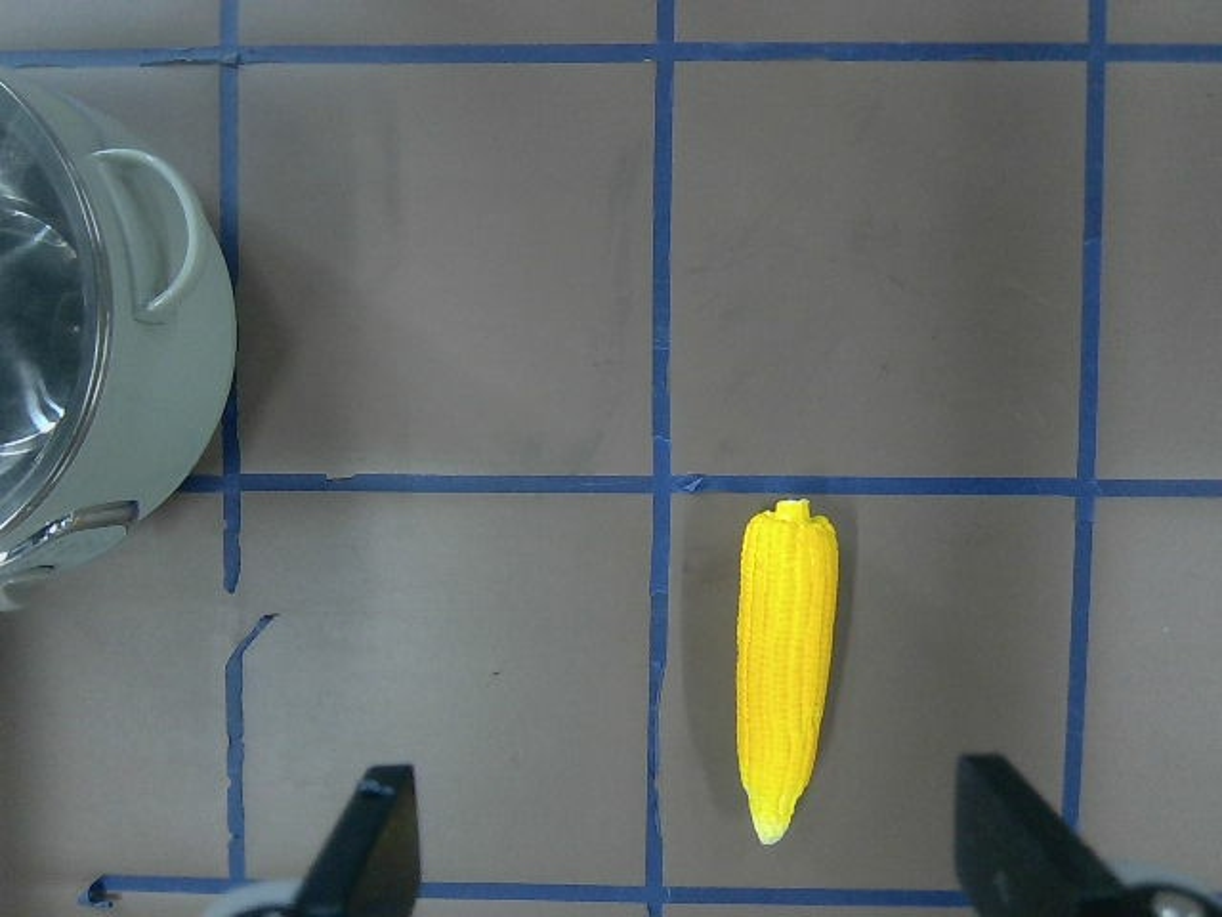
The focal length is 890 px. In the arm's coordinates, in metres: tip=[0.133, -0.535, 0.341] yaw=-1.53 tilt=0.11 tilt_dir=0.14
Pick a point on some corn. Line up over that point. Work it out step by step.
Corn: at (787, 593)
Where the gripper would land: (650, 569)
Offset right in the picture ≈ 0.070 m
Offset up in the picture ≈ -0.010 m
Picture right, in the arm's axes = (cos(yaw), sin(yaw)) = (cos(-1.53), sin(-1.53)) = (0.041, -0.999)
Picture up, in the arm's axes = (-sin(yaw), cos(yaw)) = (0.999, 0.041)
Move = offset right × picture right + offset up × picture up = 0.070 × (0.041, -0.999) + (-0.010) × (0.999, 0.041) = (-0.007, -0.070) m
Goal = tip + move = (0.133, -0.535) + (-0.007, -0.070) = (0.126, -0.605) m
Distance to move = √((-0.007)² + (-0.070)²) = 0.070 m
Already lined up (within 0.02 m)? 0.070 ≥ 0.02, so no
